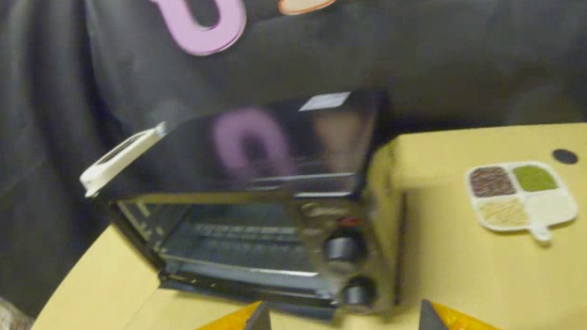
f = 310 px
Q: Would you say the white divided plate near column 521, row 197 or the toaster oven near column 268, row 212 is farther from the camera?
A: The toaster oven
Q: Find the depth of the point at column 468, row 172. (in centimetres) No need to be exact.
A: 41 centimetres
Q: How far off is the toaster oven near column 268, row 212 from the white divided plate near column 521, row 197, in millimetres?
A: 356 millimetres
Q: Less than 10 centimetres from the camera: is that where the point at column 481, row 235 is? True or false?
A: False
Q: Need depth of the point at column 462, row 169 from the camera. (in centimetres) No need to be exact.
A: 43 centimetres
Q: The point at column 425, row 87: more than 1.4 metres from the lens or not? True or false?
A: False
